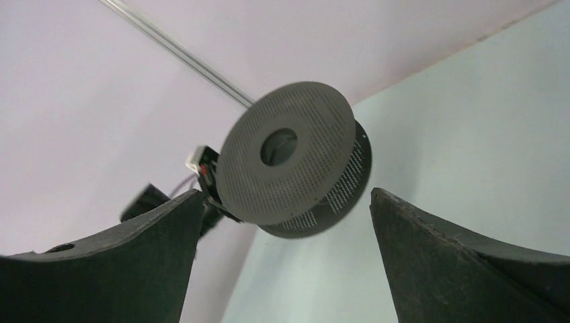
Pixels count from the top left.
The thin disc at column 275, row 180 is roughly 19 centimetres across.
